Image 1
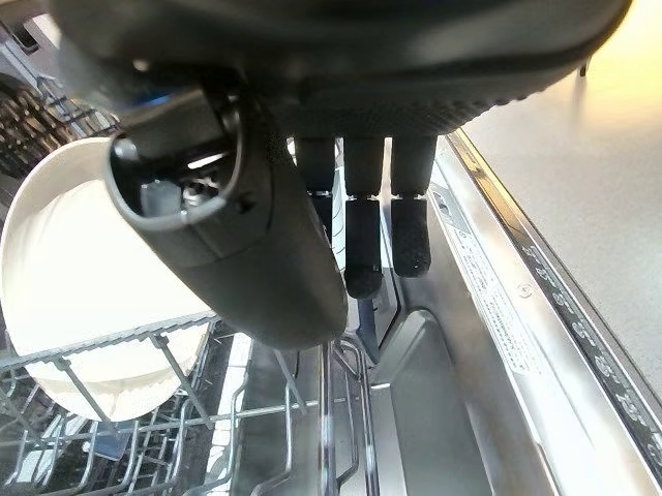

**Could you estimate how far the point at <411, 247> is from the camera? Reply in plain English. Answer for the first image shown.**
About 133 mm from the camera.

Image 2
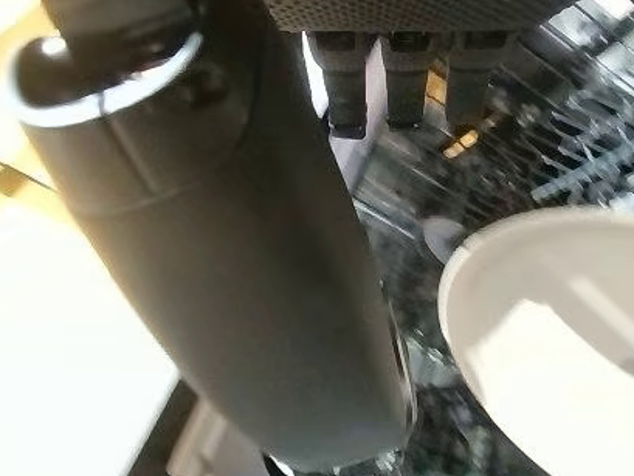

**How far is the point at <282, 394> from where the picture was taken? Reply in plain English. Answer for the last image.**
Depth: 76 mm.

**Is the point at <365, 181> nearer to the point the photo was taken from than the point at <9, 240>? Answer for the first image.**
yes

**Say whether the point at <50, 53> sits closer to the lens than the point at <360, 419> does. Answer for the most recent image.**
yes

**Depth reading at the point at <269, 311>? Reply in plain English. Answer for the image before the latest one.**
Roughly 70 mm.

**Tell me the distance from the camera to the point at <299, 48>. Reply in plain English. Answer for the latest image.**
Around 92 mm.

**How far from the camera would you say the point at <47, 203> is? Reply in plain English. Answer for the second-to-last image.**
239 mm, roughly.

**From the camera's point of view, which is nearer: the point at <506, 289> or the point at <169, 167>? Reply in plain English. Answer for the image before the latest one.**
The point at <169, 167> is nearer.

